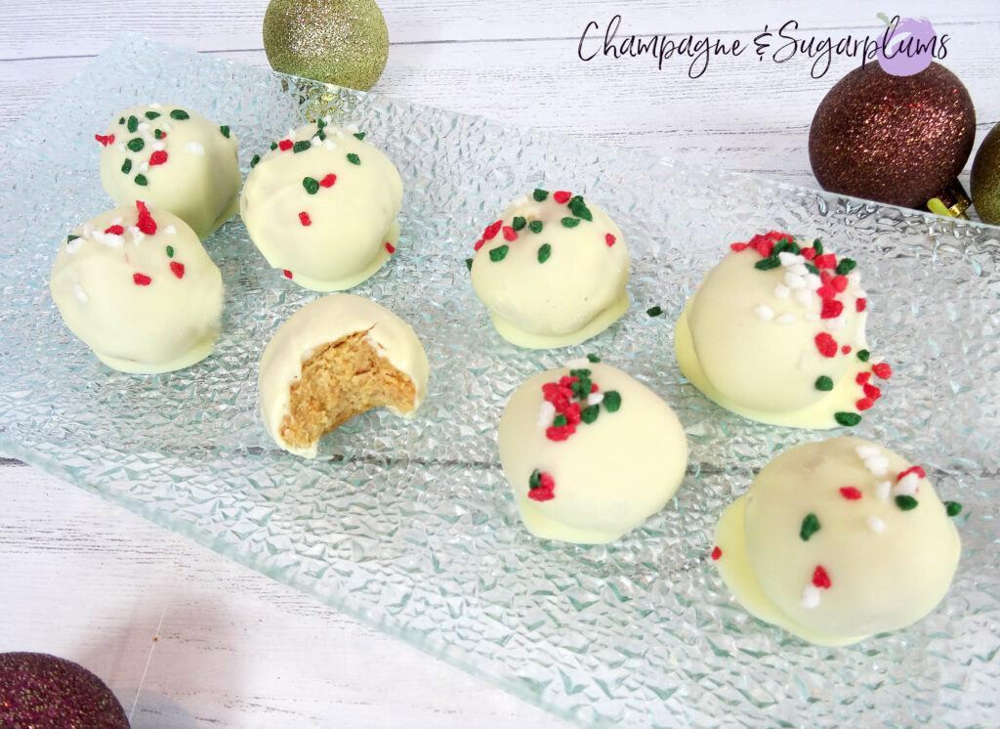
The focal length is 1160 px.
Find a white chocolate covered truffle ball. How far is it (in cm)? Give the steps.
Position in the image: (838, 542)
Endpoints: (716, 546), (958, 538)
Size in pixels = √((958 − 716)² + (546 − 538)²) = 242 px
Physical size ≈ 4.2 cm
Depth = focal length × physical size ÷ size in pixels = 1160 × 4.2 ÷ 242 = 20.1 cm
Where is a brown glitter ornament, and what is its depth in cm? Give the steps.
Position in the image: (893, 135)
Endpoints: (809, 153), (975, 117)
Size in pixels = √((975 − 809)² + (153 − 117)²) = 170 px
Physical size ≈ 3.7 cm
Depth = focal length × physical size ÷ size in pixels = 1160 × 3.7 ÷ 170 = 25.2 cm
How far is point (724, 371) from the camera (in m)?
0.227
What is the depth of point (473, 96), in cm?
32.3
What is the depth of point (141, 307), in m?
0.240
